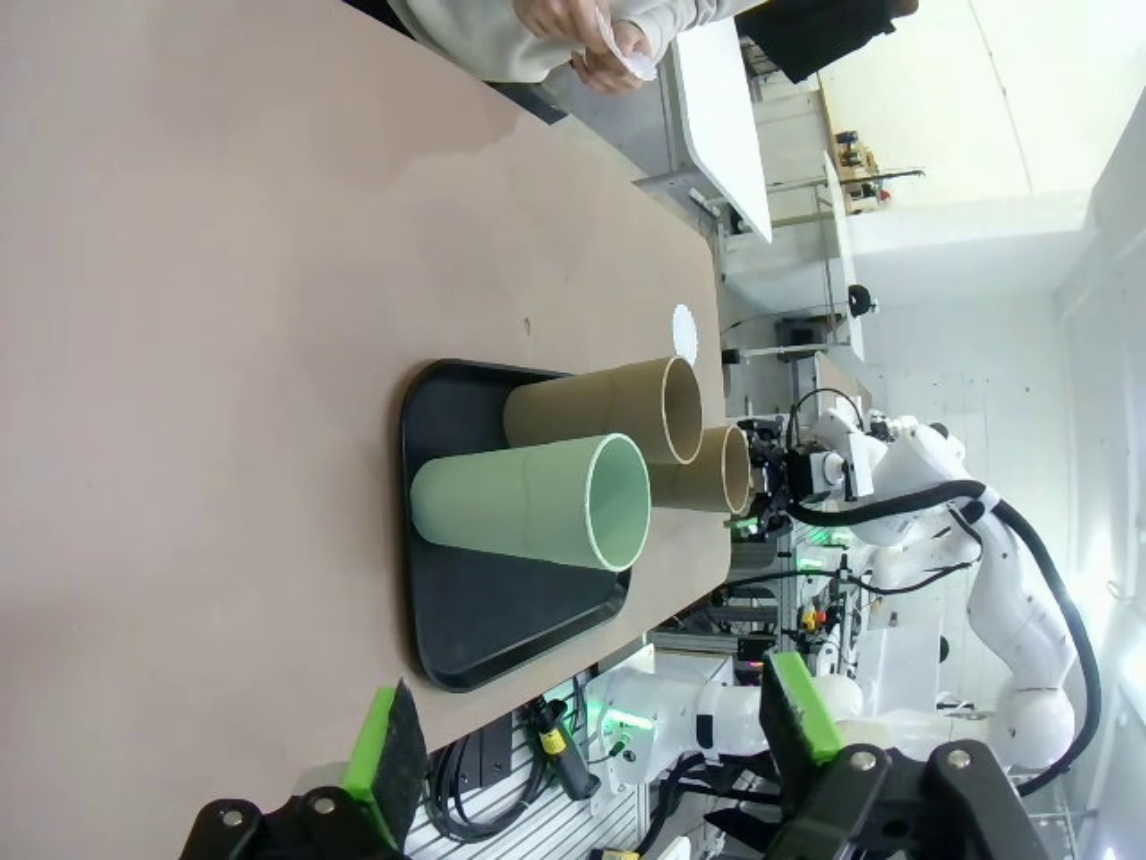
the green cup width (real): 7.3 cm
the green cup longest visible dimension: 17.2 cm
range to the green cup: 39.7 cm
